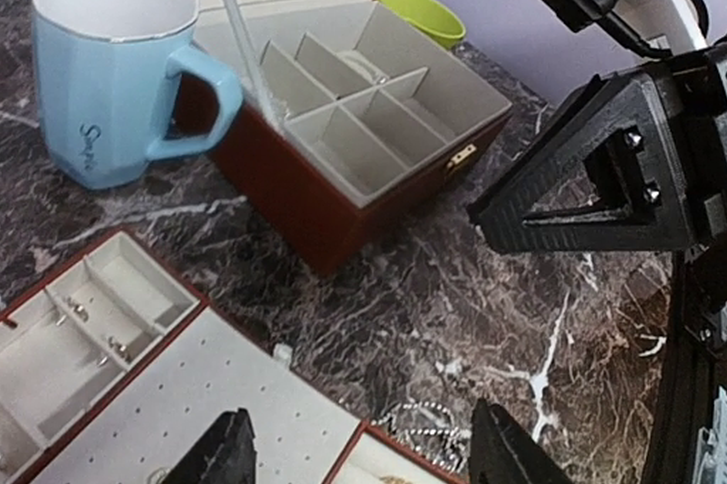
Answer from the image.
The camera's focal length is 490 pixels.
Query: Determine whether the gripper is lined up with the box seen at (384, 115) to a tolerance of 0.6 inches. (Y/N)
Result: N
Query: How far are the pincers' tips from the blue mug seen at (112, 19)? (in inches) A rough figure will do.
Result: ~9 inches
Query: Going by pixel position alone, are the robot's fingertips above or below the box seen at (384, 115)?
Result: below
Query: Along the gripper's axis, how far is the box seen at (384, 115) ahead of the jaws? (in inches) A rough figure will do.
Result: ~12 inches
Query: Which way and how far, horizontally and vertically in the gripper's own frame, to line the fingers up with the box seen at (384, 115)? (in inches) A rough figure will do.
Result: 1 inch right, then 1 inch down
